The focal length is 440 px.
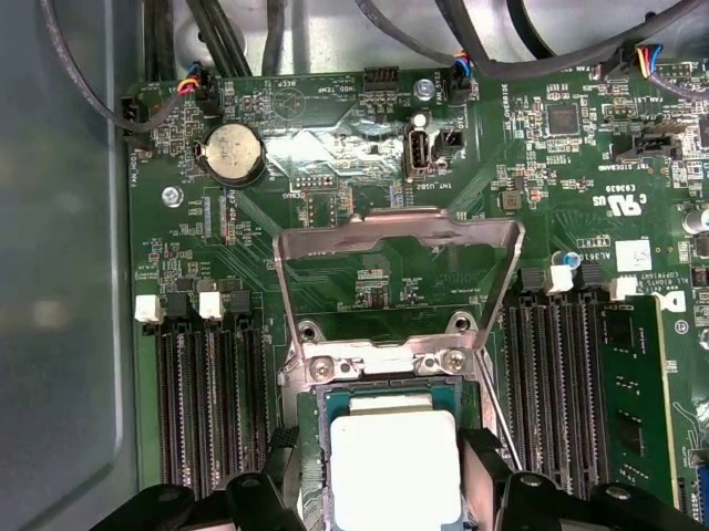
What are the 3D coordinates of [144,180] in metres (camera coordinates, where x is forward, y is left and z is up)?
(0.159, 0.077, 0.033)

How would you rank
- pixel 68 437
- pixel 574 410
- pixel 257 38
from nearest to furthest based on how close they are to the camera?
pixel 68 437
pixel 574 410
pixel 257 38

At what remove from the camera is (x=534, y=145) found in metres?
0.163

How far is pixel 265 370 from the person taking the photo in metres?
0.155

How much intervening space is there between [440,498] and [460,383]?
0.126 feet

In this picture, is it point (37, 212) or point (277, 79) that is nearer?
point (37, 212)

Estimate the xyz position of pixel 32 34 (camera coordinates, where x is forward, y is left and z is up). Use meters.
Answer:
(0.117, 0.087, 0.064)

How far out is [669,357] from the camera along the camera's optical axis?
0.525 feet

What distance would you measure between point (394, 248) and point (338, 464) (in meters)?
0.077

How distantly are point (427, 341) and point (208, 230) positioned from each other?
0.088m

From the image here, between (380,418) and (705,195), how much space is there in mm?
147

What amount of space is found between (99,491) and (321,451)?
0.231ft

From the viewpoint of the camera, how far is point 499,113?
16.4 cm

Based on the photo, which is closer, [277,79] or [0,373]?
[0,373]

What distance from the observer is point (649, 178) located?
0.163 meters

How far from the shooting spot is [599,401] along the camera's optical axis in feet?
0.503

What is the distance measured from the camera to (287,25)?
0.179 metres

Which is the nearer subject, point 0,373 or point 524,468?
point 0,373

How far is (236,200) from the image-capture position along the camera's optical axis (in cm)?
16.0

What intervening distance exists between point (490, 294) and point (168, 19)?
170 mm

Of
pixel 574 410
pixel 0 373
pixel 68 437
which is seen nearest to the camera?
pixel 0 373

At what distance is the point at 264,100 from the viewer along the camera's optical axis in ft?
0.531

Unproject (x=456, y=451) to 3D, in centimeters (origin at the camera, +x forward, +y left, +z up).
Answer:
(14.1, -3.3, -5.9)
